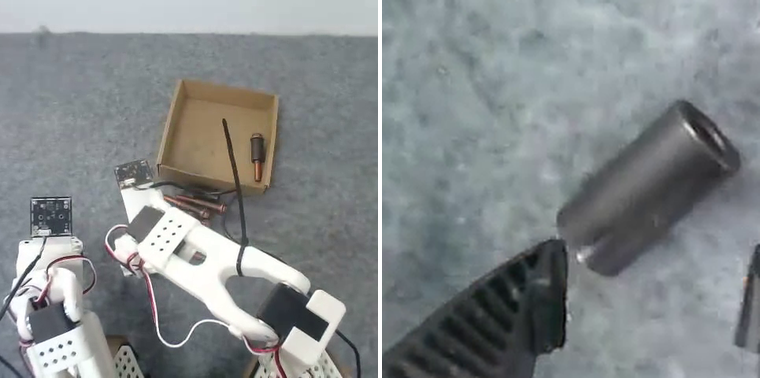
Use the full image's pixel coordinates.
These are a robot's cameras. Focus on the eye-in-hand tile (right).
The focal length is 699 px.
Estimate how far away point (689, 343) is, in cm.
15.5
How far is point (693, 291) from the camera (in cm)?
15.1
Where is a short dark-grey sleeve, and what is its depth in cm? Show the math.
Location: (651, 187)
Endpoints: (575, 251), (716, 126)
Apparent size = √((716 - 575)² + (251 - 126)²) = 188 px
Actual size ≈ 3.7 cm
Depth = focal length × actual size / apparent size = 699 × 3.7 / 188 = 13.8 cm
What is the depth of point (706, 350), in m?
0.156
